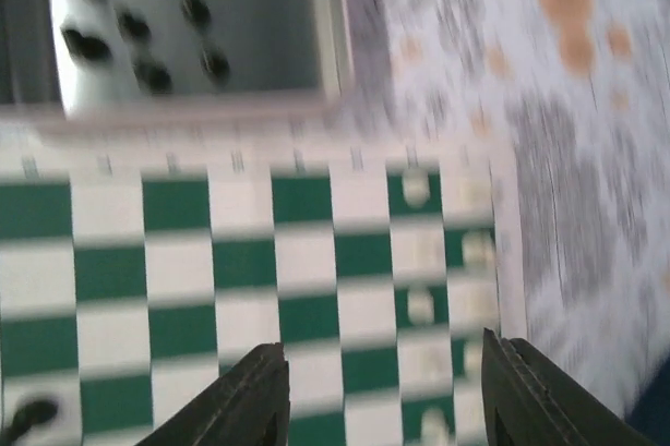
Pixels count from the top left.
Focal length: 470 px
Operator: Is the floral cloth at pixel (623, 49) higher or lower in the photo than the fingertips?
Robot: In the photo, the floral cloth at pixel (623, 49) appears higher than the fingertips.
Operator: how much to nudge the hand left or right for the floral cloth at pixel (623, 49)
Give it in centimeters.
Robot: Probably 17.3 centimeters right.
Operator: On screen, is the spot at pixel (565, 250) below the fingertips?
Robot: No.
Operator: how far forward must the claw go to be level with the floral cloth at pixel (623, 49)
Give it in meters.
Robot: 0.307 meters.
